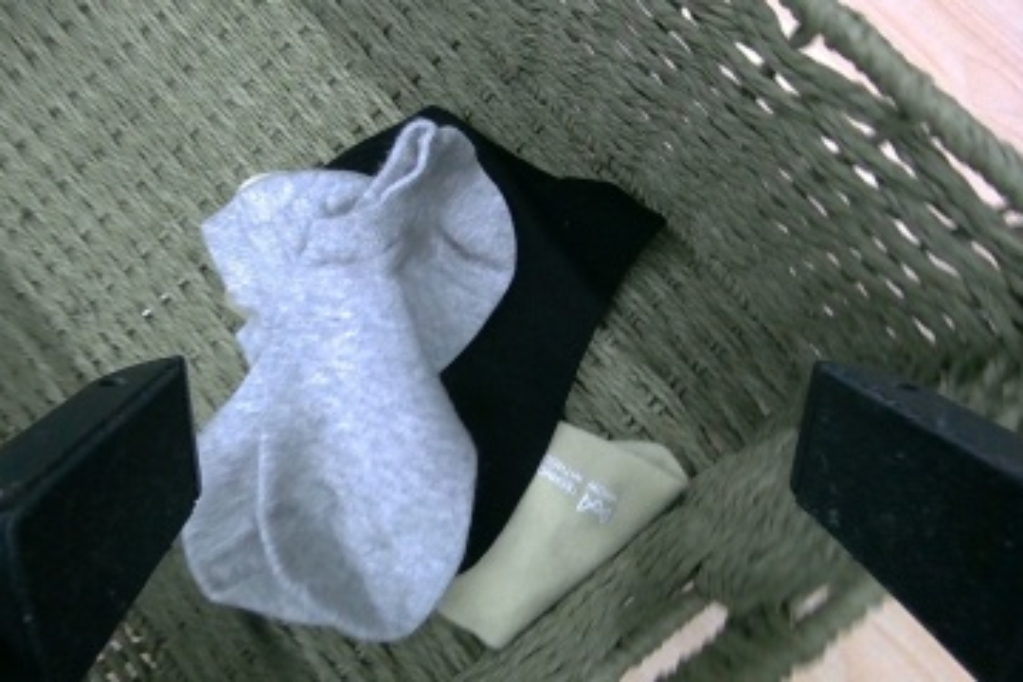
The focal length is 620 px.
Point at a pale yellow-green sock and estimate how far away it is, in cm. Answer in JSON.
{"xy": [561, 532], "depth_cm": 20.0}
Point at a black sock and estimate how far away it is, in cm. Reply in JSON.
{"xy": [535, 328], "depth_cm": 21.3}
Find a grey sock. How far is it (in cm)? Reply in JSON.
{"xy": [350, 385], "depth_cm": 19.4}
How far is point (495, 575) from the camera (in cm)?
20.0
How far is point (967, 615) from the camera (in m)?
0.066
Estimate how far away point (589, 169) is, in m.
0.236
